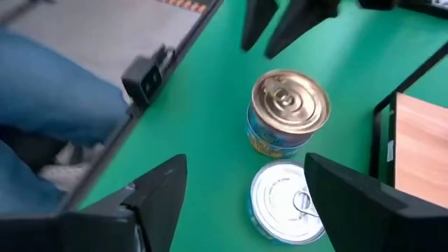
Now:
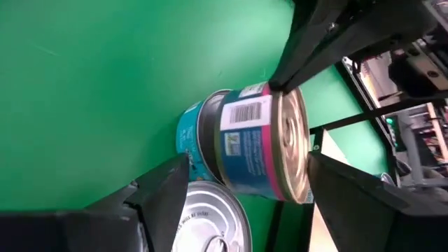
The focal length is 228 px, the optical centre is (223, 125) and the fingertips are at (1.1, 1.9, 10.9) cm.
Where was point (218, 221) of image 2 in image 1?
[298, 181]
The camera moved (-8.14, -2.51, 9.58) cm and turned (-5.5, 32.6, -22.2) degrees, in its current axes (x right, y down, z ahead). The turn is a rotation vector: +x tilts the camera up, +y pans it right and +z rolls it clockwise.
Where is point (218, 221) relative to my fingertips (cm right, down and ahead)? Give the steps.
Same point in image 1: (298, 181)
Lens distortion: small
With the camera's turn undone = (298, 181) rotated by (5.5, -32.6, 22.2) degrees = (145, 157)
Parallax in x = 145 − 218 = -73 px
Pixels from centre = 145 − 223 = -78 px
Depth = (focal length × move right − pixels from centre × move ahead) ÷ parallax = (228 × (-8.14) − (-78) × 9.58) ÷ (-73) = (-1855.92 − (-747.24)) ÷ (-73) = -1108.68 ÷ (-73) = 15.2 cm
Right of the camera = (x − centre x) × depth ÷ focal length = (218 − 223) × 15.2 ÷ 228 = -0.3 cm
Down from the camera = (y − centre y) × depth ÷ focal length = (221 − 125) × 15.2 ÷ 228 = 6.4 cm
Offset = (right, down, depth) − fingertips = (-0.3, 6.4, 15.2) − (1.1, 1.9, 10.9) = (-1.4, 4.5, 4.3) cm
Between the fingers? no
